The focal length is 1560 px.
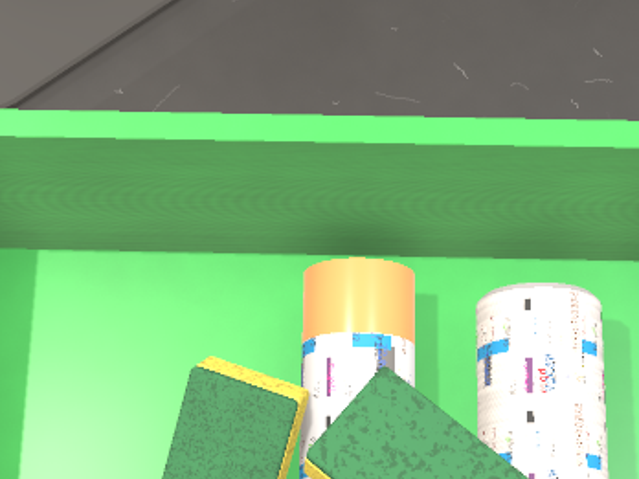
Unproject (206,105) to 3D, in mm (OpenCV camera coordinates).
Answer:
(-66, -79, 914)

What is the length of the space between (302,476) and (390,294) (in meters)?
0.104

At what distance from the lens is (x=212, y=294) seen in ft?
2.866

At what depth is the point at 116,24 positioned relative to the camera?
920mm

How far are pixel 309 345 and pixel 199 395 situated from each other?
0.216 ft

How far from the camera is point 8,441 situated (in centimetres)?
84.6

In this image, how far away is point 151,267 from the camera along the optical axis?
2.883ft

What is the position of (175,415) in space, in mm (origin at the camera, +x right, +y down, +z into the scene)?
(-79, 96, 851)

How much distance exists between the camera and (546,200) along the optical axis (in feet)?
2.598

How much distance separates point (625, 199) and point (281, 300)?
20.2 centimetres

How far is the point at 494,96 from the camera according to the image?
917 mm

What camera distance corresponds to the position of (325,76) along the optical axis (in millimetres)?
920

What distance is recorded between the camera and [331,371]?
0.802 m

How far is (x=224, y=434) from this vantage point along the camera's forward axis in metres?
0.791

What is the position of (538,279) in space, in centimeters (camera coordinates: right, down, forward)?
(12.3, 2.3, 87.7)
